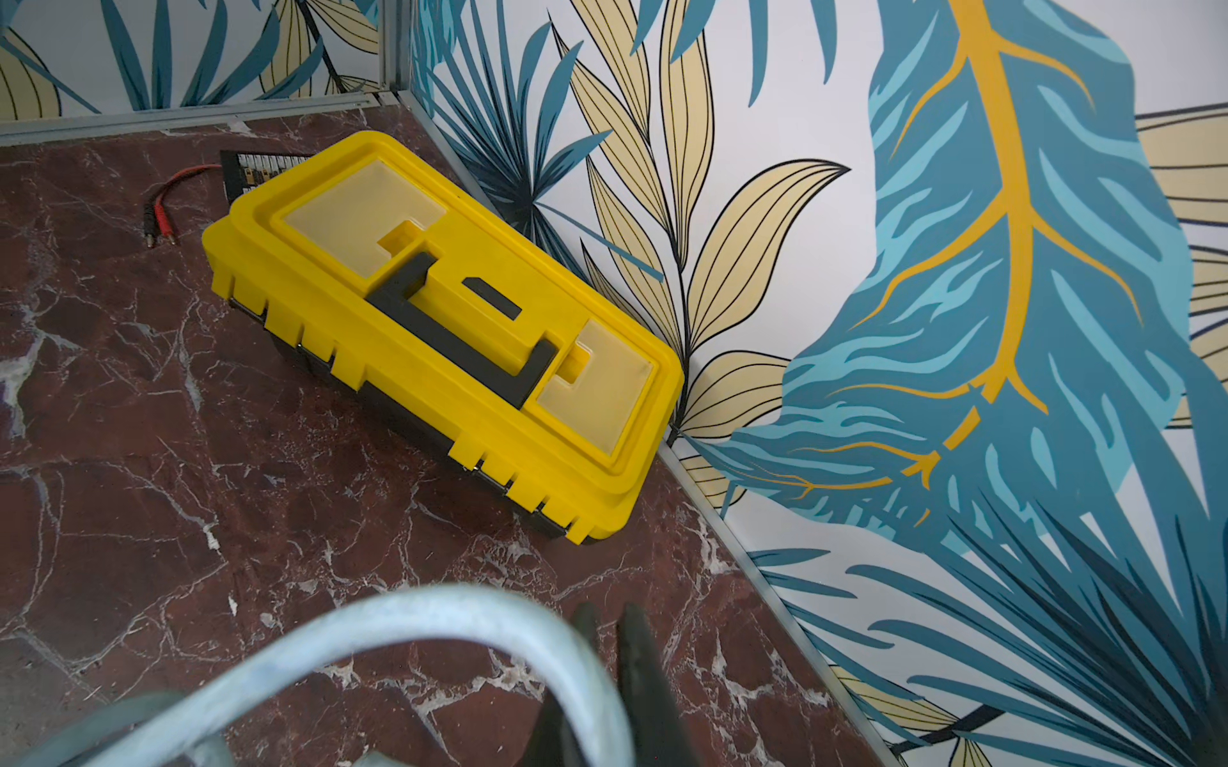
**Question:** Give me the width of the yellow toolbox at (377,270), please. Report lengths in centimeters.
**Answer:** about 16.9cm

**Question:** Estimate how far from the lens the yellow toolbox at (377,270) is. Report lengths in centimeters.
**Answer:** about 31.2cm

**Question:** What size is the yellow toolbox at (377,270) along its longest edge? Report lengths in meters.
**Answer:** about 0.334m

